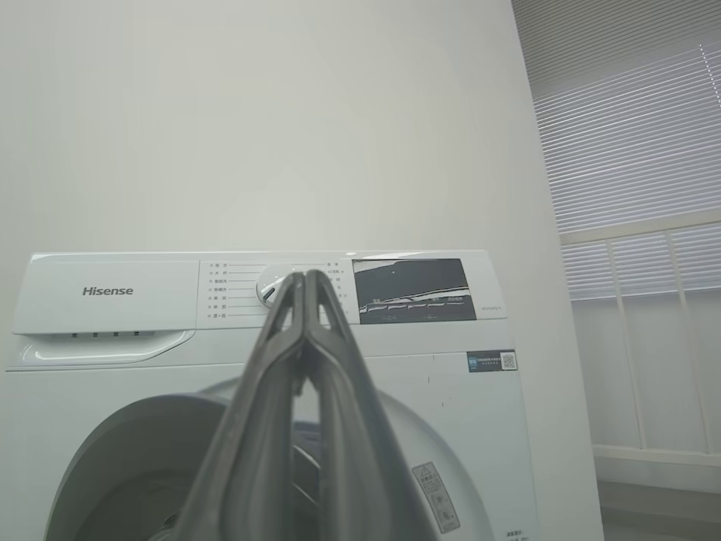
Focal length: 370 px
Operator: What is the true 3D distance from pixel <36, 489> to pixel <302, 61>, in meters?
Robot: about 1.199 m
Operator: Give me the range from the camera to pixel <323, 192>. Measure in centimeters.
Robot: about 107.1 cm
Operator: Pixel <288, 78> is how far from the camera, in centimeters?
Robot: about 109.6 cm
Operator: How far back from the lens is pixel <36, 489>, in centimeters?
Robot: about 32.3 cm
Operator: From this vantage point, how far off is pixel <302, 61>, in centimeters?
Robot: about 111.9 cm
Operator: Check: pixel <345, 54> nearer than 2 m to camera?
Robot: yep
